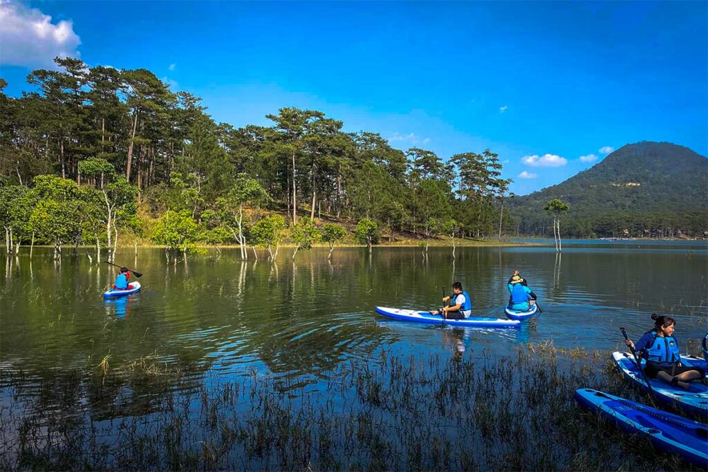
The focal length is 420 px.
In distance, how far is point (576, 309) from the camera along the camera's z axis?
879 inches

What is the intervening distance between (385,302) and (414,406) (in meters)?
14.2

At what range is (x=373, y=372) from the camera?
11.7 m

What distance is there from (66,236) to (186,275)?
52.3ft

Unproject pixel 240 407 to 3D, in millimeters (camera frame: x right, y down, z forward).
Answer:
(-2487, 3750, 9242)

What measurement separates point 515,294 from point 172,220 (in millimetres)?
36151

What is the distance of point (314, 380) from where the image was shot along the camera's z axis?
36.5 ft

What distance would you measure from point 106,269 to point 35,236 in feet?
69.6

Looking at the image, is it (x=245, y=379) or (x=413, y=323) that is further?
(x=413, y=323)

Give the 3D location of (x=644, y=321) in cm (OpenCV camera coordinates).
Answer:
(1318, 389, 1916)

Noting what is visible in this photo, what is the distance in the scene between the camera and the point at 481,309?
2234 centimetres

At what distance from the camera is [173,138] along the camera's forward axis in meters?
78.0

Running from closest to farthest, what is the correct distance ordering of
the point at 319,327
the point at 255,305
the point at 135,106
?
the point at 319,327 < the point at 255,305 < the point at 135,106

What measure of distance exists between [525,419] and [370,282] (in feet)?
75.8

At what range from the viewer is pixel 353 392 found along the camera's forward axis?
405 inches

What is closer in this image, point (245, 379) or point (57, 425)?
point (57, 425)

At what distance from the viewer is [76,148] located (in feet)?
216

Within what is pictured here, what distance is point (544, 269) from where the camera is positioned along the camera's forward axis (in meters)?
45.1

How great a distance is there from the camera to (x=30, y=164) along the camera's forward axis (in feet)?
190

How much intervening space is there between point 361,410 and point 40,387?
7.82m

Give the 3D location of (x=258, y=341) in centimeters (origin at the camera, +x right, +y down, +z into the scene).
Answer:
(-344, 377, 1516)

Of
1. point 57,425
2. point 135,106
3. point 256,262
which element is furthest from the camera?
point 135,106
